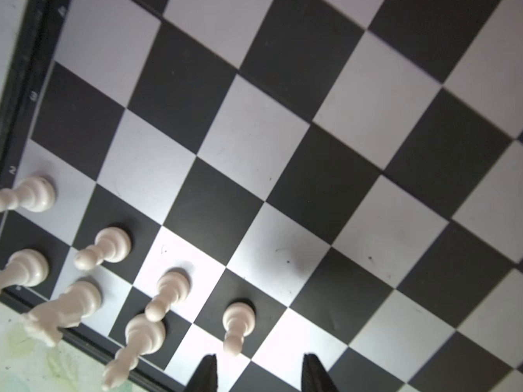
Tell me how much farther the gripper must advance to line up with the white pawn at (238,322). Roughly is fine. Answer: Estimated 3 cm.
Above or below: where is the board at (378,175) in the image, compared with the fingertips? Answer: The board at (378,175) appears above the fingertips in the image.
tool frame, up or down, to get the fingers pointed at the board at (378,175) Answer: Move up.
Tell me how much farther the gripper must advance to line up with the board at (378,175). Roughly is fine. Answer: Estimated 4 cm.
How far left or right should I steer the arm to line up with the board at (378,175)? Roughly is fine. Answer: 5 cm to the right, approximately.
